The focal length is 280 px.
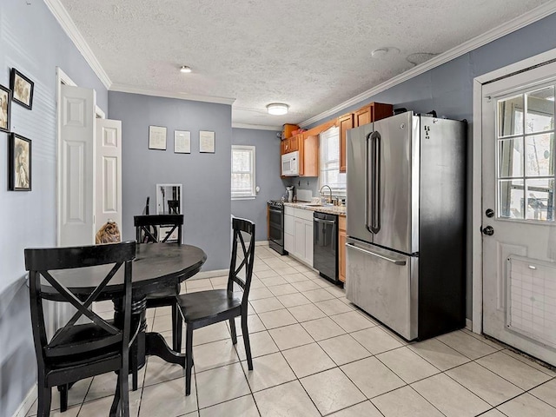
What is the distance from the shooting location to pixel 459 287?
2580mm

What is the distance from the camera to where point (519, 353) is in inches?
86.1

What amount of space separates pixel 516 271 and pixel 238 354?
2.27 m

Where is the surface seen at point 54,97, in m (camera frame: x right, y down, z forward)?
(-1.61, -0.80, 2.04)

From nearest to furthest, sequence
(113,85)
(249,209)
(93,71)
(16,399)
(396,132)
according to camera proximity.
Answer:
(16,399), (396,132), (93,71), (113,85), (249,209)

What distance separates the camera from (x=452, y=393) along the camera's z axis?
1.77m

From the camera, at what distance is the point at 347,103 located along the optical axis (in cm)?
430

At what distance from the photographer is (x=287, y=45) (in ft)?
8.52

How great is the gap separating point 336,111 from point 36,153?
3.95 m

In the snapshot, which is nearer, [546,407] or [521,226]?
[546,407]

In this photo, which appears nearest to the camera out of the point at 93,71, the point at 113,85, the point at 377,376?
the point at 377,376

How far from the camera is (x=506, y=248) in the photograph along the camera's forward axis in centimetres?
229

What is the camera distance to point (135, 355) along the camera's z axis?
175 centimetres

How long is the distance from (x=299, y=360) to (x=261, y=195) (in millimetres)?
4312

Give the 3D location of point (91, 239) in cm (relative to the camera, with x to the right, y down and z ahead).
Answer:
(-147, 24, 224)

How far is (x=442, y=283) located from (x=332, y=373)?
1.28 m

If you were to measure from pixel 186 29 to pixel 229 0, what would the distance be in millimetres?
556

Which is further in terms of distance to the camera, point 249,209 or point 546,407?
point 249,209

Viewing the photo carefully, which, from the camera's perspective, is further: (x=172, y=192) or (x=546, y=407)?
(x=172, y=192)

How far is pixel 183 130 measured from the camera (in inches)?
155

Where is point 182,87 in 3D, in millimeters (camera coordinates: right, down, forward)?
(-1233, -1556, 3643)

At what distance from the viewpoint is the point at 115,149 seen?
9.87 ft

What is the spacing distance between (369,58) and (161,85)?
2.51m
